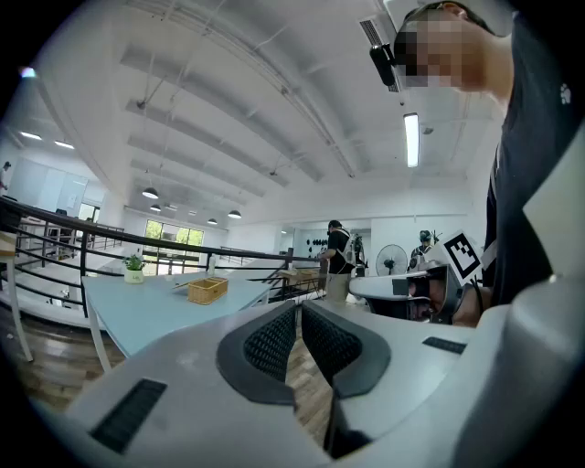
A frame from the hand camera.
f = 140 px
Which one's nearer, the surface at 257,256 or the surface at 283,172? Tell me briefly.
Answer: The surface at 257,256, I think.
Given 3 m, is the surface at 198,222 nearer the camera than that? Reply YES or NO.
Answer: NO
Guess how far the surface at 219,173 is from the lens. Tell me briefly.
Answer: Roughly 4.58 m from the viewpoint.
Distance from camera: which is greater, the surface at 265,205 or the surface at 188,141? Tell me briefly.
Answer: The surface at 265,205 is further away.
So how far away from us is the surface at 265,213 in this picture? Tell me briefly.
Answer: I'd estimate 5.97 m.
